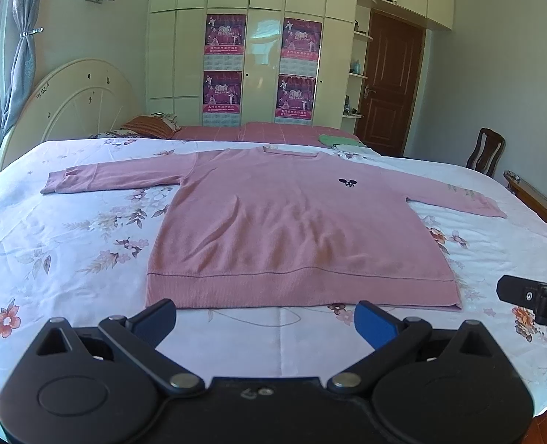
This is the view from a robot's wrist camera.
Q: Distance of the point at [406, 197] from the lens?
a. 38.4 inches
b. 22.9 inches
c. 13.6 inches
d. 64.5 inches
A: b
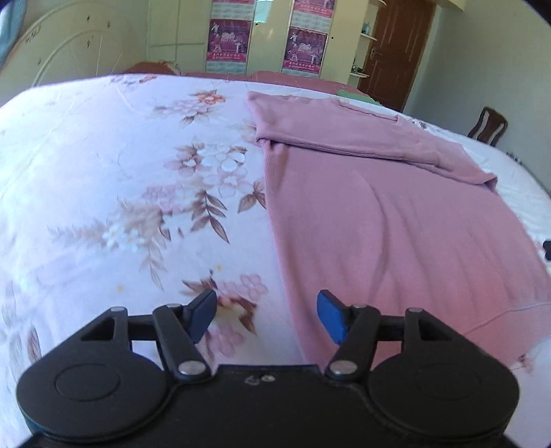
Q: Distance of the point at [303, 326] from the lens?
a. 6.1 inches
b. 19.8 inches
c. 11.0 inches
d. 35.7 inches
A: a
